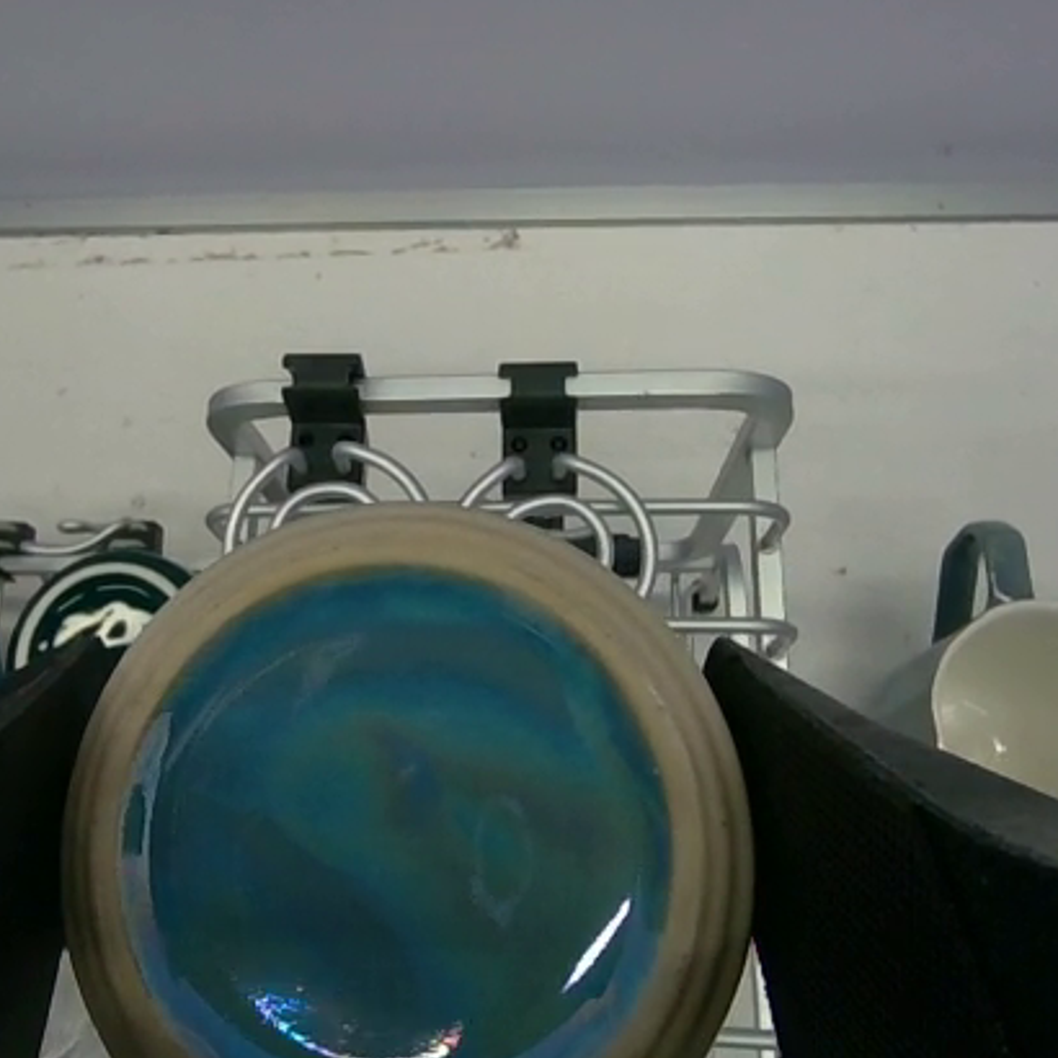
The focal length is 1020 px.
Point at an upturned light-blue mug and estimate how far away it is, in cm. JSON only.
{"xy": [409, 829], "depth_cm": 11.4}
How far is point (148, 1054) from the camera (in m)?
0.109
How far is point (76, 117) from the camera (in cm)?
53.4
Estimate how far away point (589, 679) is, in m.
0.115
